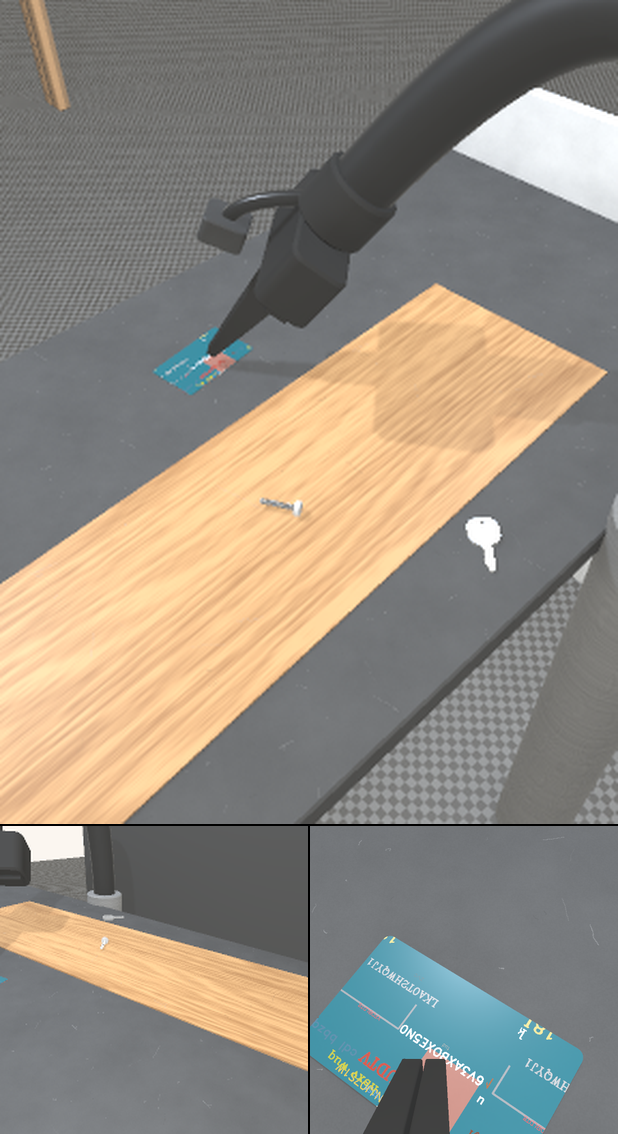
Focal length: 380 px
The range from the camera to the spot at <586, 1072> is 13.0cm.
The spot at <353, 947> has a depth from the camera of 14.8cm.
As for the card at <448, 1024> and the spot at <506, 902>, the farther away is the spot at <506, 902>.
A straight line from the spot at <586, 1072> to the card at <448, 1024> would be 4.9cm long.
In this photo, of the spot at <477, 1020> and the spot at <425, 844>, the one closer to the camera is the spot at <477, 1020>.
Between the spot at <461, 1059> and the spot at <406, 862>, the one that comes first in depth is the spot at <461, 1059>.
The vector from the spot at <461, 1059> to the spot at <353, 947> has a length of 6.1cm.
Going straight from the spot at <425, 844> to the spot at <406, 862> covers 1.3cm.
